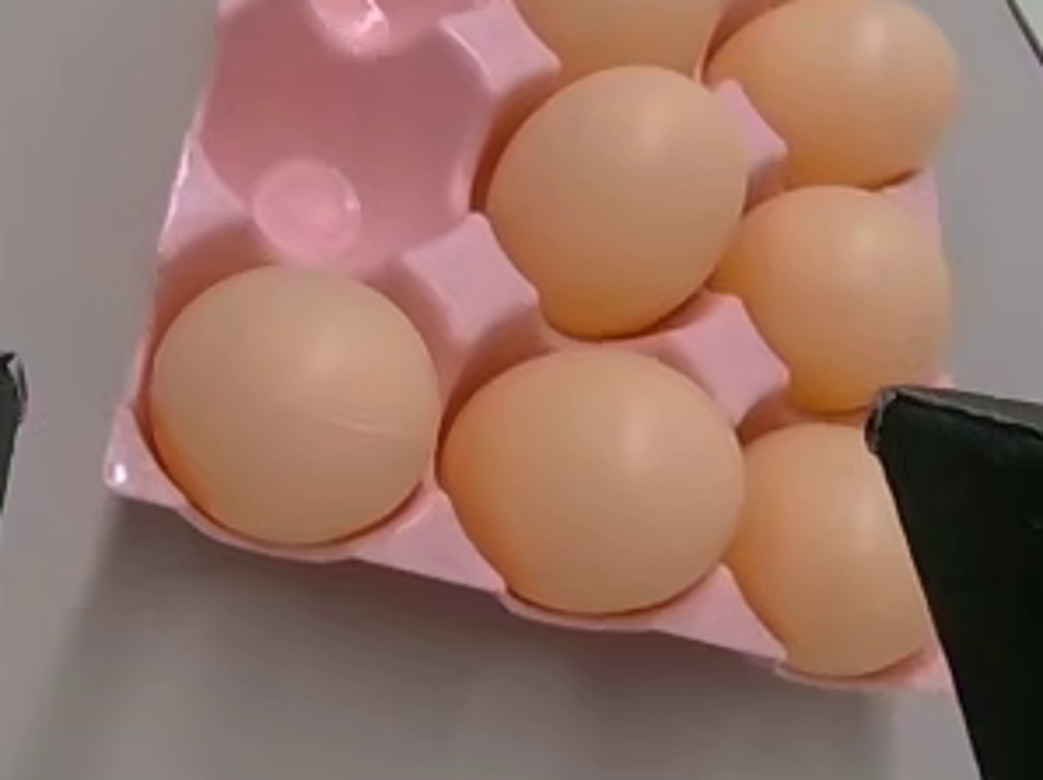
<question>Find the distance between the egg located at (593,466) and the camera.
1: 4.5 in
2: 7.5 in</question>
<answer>2</answer>
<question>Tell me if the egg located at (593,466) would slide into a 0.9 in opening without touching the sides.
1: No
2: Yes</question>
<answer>1</answer>
